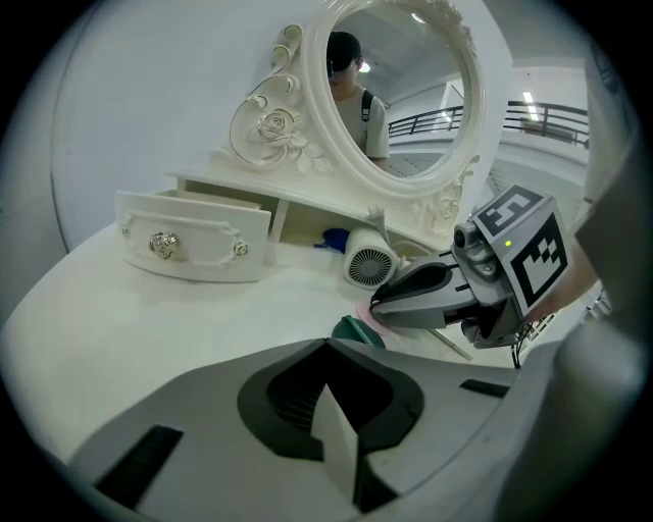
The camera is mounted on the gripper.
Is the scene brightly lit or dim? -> It is brightly lit, though the corners of the picture fall off to black.
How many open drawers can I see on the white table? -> There is one open drawer.
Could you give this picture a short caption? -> A gripper reaches over a white vanity table with an ornate oval mirror and an open drawer.
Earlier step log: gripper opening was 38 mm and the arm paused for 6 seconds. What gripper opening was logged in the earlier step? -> The logged gripper opening was 38 mm.
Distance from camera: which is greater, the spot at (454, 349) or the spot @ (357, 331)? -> The spot at (454, 349).
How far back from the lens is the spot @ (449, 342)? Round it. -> ~17 cm.
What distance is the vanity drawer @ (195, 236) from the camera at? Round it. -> ~11 cm.
